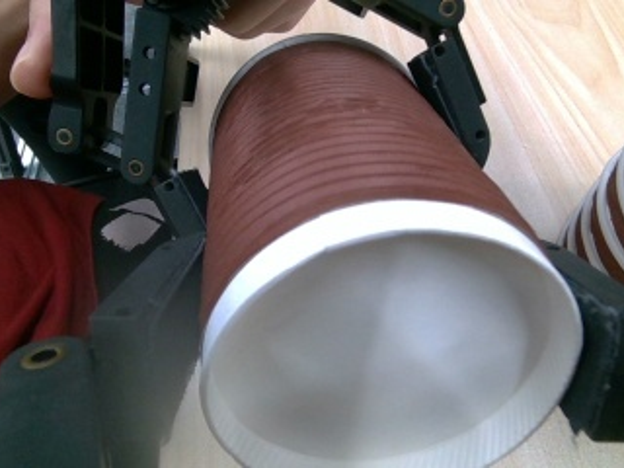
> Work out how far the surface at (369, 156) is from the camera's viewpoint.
6.7 cm
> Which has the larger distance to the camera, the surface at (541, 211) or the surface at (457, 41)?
the surface at (541, 211)
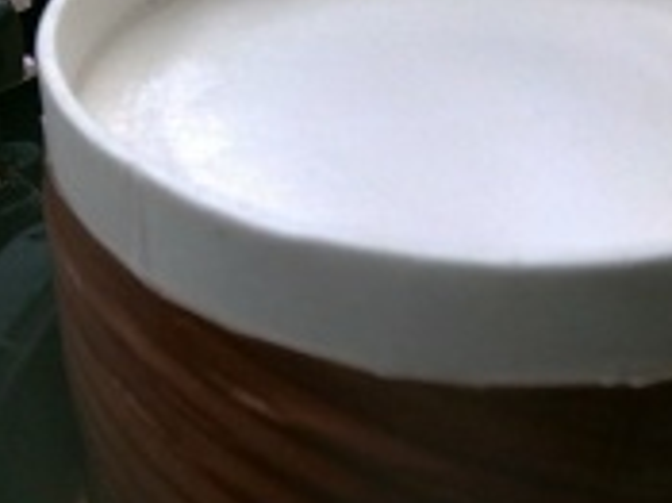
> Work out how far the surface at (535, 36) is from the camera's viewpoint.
8.0 cm
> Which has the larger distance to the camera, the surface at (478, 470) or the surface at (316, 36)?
the surface at (316, 36)
